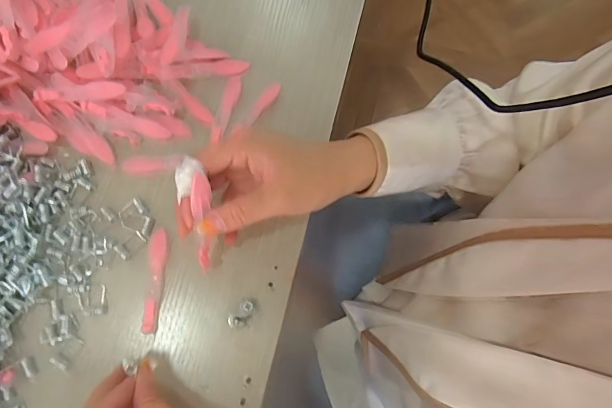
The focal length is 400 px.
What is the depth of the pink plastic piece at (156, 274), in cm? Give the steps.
Endpoints: (160, 227), (151, 334)
True span: about 8.3 cm
Apparent span = sqrt((160 - 151)^2 + (334 - 227)^2) = 107 px
Depth = focal length * true span / apparent span = 400 * 8.3 / 107 = 31.0 cm
